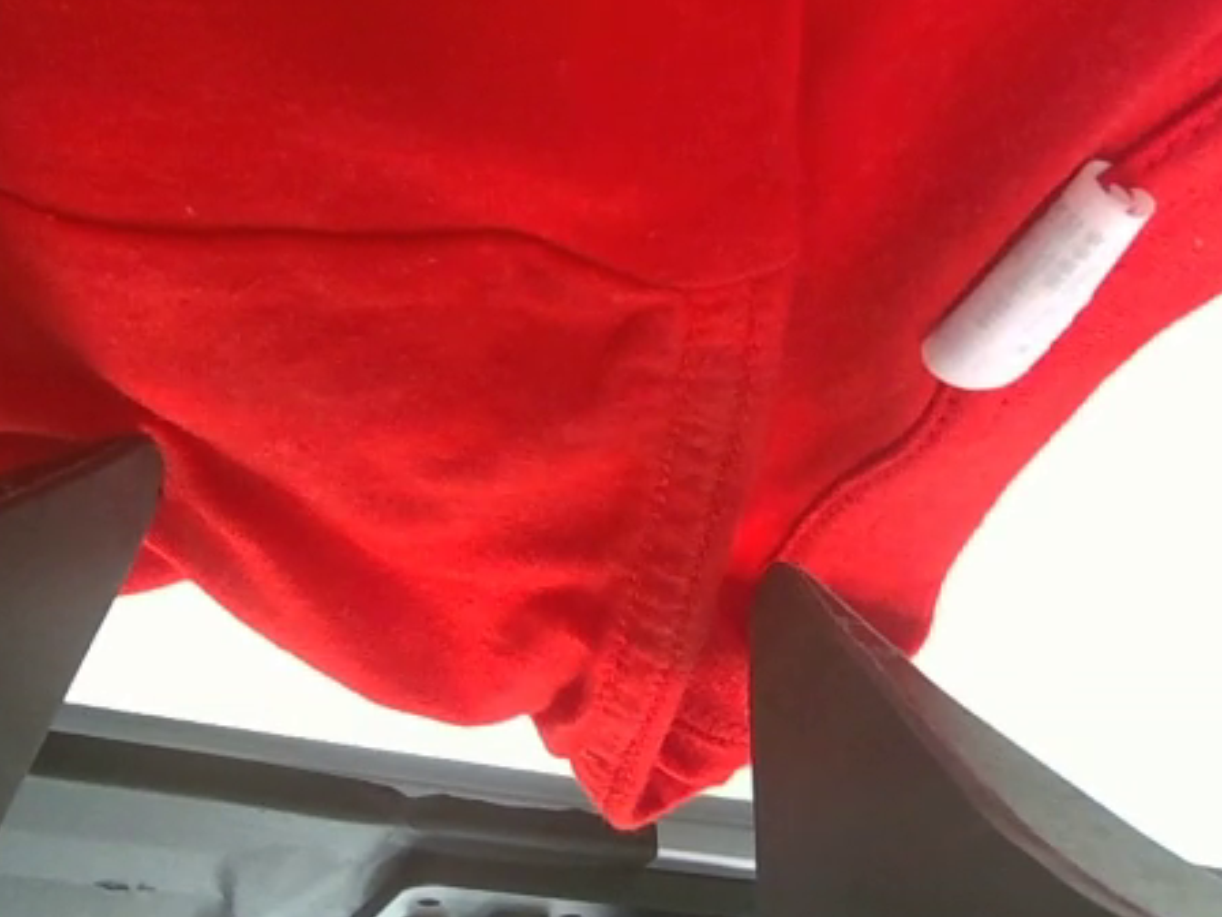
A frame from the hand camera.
length of the small white label ... 1 inch
